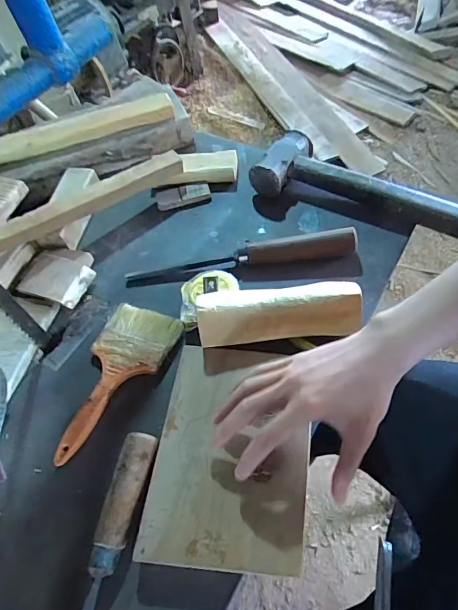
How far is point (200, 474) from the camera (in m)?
0.396
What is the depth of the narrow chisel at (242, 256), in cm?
53.9
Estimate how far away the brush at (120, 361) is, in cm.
46.5
